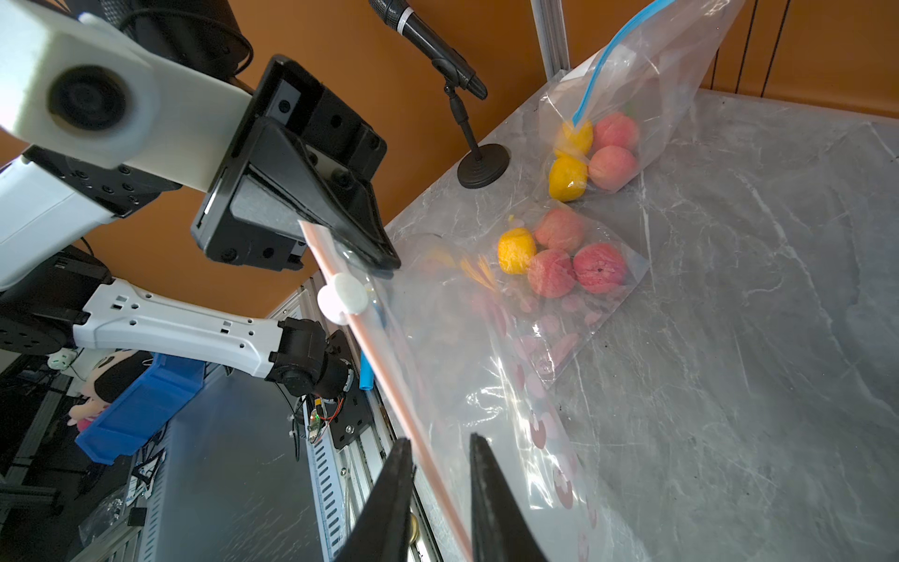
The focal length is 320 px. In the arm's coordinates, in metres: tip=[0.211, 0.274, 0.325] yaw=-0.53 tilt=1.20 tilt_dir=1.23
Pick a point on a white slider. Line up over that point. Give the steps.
White slider: at (343, 298)
Going straight down, the gripper lands at: (580, 523)
Gap right in the picture ~ -0.026 m
Gap up in the picture ~ 0.045 m
Picture right, in the arm's axes = (cos(yaw), sin(yaw)) = (cos(-0.53), sin(-0.53)) = (0.863, -0.506)
Picture up, in the arm's axes = (-sin(yaw), cos(yaw)) = (0.506, 0.863)
Move = gap right * picture right + gap up * picture up = -0.026 * (0.863, -0.506) + 0.045 * (0.506, 0.863) = (0.000, 0.052) m
Goal = tip + move = (0.211, 0.274) + (0.000, 0.052) = (0.211, 0.326) m
Distance to move = sqrt(0.000**2 + 0.052**2) = 0.052 m
Lined up to begin with (within 0.02 m)? 0.052 >= 0.02, so no
